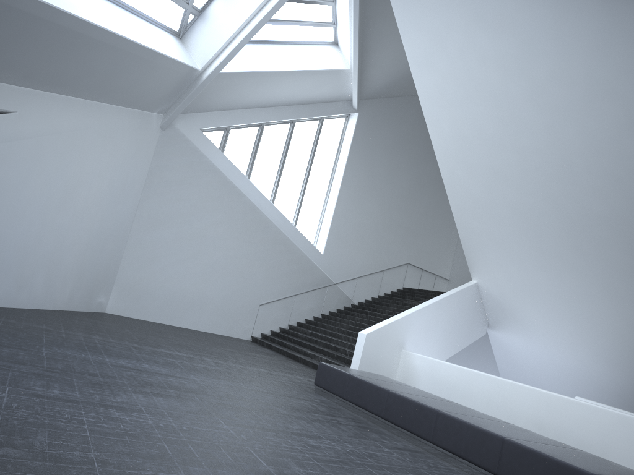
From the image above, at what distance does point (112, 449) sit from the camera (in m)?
4.23

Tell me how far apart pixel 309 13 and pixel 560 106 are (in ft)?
30.1

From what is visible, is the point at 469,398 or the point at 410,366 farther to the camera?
the point at 410,366

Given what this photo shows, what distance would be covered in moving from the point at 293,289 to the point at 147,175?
6.90 metres

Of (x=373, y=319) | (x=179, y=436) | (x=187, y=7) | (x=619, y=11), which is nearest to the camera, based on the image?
(x=179, y=436)

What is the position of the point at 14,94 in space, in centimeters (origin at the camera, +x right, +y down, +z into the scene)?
(-561, -266, 1019)

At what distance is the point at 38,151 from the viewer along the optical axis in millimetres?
10953

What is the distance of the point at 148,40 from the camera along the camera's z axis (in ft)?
39.9

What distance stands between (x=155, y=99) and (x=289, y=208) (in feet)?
23.5

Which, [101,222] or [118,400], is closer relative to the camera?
[118,400]

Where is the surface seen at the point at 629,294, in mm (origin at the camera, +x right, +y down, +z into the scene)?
(6570, 1189, 11526)

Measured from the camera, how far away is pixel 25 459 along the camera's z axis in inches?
142

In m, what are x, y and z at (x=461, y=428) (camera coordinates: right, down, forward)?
(1.81, 2.39, 6.88)

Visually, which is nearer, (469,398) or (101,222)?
(469,398)

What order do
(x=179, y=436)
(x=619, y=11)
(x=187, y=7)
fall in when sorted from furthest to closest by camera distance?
(x=187, y=7)
(x=619, y=11)
(x=179, y=436)

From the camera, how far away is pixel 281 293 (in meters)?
19.8

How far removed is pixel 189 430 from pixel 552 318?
40.1ft

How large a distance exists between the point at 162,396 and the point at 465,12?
9.01m

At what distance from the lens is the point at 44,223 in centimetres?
1170

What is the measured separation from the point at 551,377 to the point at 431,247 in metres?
9.62

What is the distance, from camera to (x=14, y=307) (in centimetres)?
1138

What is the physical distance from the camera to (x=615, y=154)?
966 cm

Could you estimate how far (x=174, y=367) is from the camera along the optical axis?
29.6 ft
